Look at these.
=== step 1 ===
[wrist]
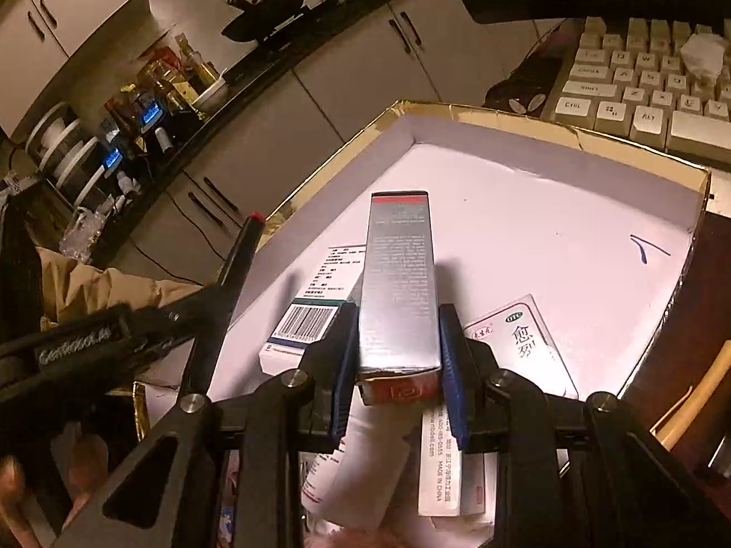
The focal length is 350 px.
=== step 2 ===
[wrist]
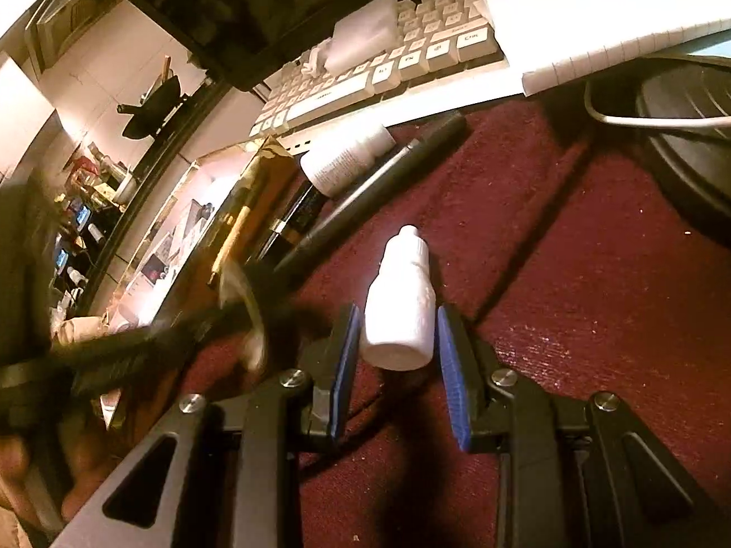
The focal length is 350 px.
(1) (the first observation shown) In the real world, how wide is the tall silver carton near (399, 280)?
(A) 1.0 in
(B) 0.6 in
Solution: A
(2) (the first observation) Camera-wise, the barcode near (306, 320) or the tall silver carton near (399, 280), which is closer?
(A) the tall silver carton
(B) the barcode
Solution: A
